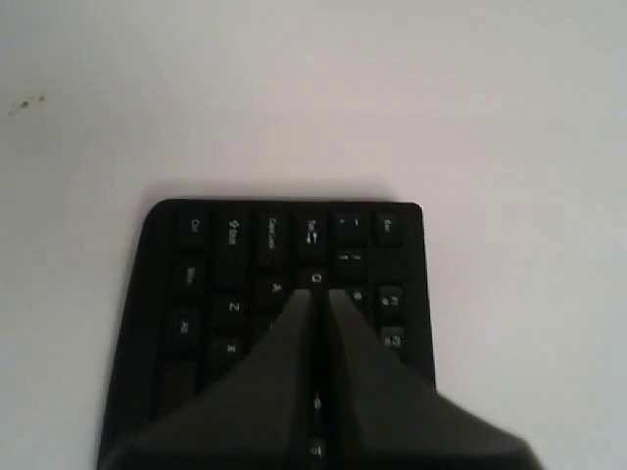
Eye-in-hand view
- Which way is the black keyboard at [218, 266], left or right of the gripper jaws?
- Left.
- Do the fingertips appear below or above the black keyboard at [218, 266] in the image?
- Below.
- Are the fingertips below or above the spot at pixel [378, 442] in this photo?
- Above.
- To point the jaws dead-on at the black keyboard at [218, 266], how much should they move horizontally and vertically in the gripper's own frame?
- Left: 4.4 cm and down: 2.8 cm.
